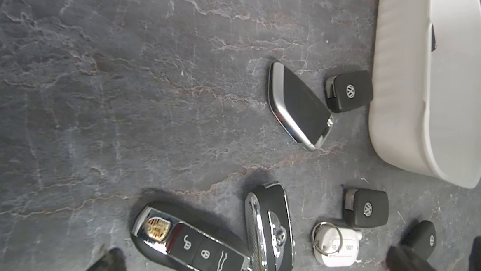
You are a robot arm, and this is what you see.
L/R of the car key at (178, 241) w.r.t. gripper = Left
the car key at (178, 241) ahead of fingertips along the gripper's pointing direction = 0.042 meters
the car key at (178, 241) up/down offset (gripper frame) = Down by 0.046 meters
